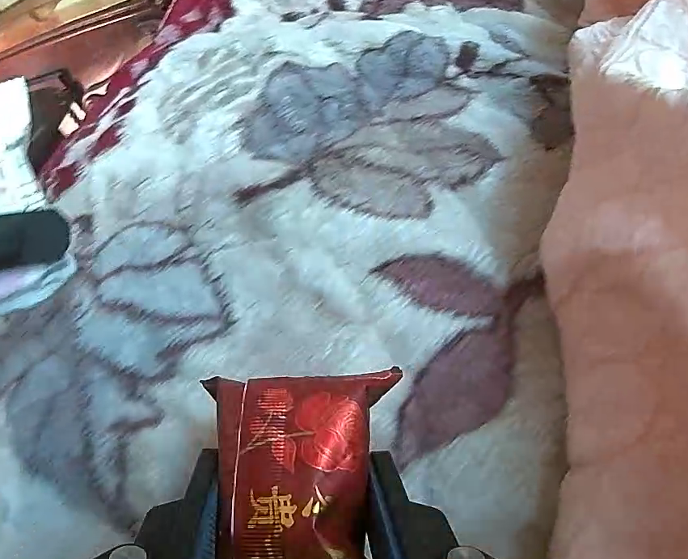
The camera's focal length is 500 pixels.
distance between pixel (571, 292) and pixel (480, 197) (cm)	5
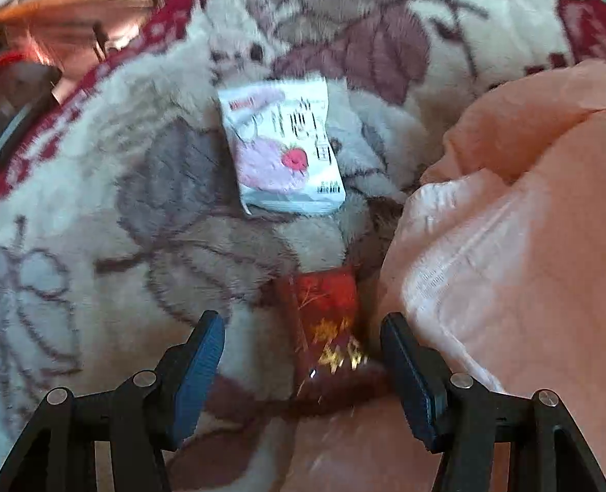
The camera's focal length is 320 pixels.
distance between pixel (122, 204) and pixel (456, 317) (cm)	18
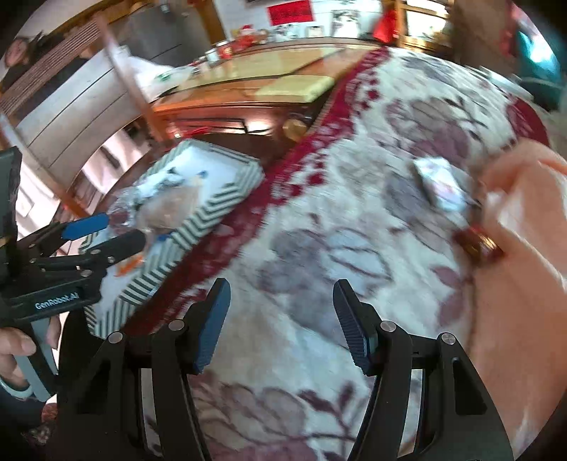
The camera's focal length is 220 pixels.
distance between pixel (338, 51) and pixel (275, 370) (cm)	114
